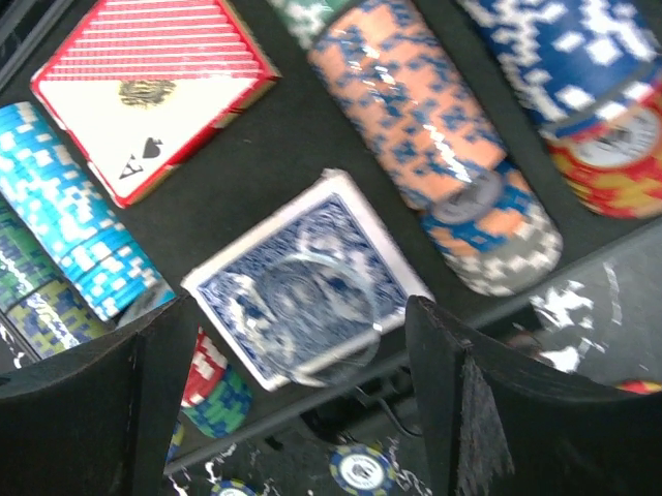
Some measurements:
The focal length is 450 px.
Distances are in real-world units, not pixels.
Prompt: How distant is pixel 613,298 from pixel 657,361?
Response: 0.041 meters

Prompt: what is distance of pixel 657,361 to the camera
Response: 0.223 meters

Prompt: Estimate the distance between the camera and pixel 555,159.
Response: 0.159 meters

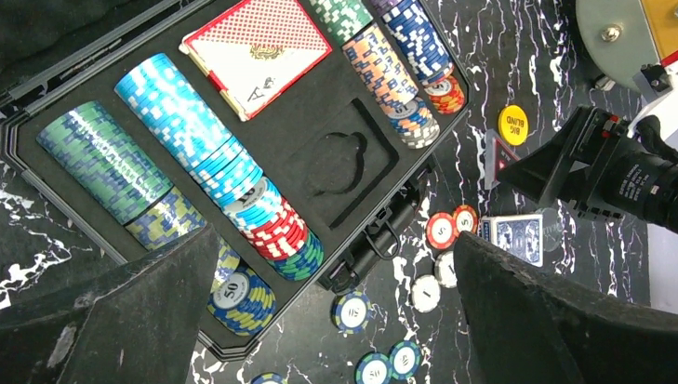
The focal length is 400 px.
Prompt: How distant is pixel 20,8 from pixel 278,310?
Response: 0.242 meters

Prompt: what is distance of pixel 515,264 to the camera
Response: 0.102 meters

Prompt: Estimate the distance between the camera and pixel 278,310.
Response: 0.297 meters

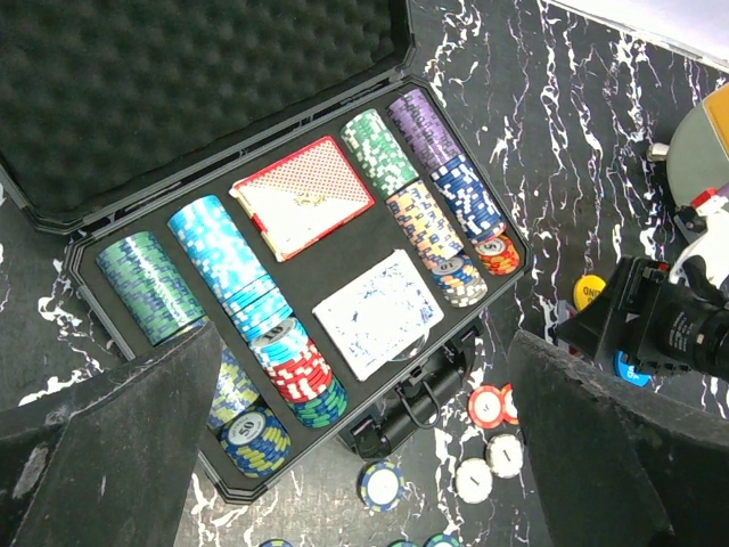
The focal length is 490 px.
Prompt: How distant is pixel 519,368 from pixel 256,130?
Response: 0.306 meters

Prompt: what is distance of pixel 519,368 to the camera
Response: 0.137 meters

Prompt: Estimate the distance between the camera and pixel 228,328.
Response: 0.343 meters

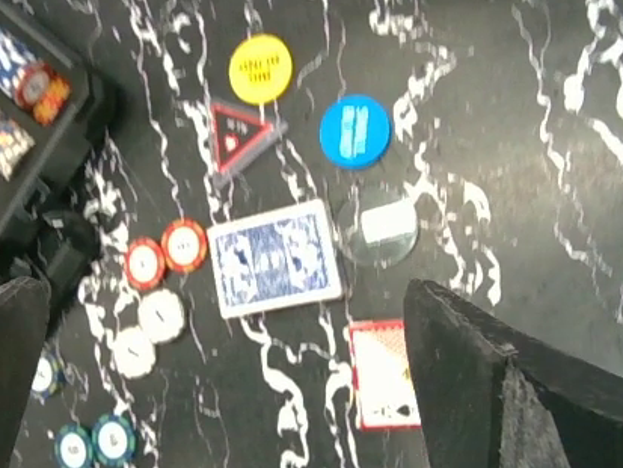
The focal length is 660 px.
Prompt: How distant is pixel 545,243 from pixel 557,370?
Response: 0.348 meters

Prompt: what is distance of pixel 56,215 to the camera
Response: 0.500 meters

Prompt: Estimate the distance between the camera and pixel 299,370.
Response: 0.467 meters

